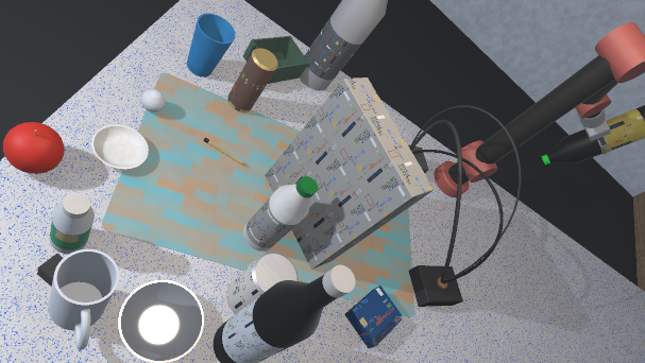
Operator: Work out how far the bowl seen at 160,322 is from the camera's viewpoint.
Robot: 63.0 centimeters.
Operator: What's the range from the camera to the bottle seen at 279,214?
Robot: 68.3 centimeters.
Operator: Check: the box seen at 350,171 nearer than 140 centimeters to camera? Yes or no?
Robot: Yes.
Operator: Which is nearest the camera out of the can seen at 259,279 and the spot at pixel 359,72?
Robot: The can seen at 259,279.
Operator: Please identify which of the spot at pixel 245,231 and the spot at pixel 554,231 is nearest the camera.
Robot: The spot at pixel 245,231.
